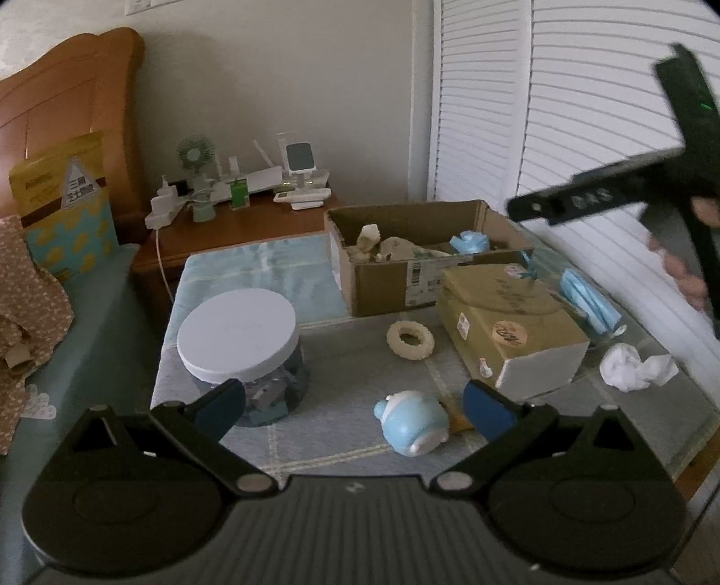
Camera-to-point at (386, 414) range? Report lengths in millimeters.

220 millimeters

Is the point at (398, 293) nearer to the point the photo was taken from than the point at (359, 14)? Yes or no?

yes

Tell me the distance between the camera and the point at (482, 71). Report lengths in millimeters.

628 millimeters

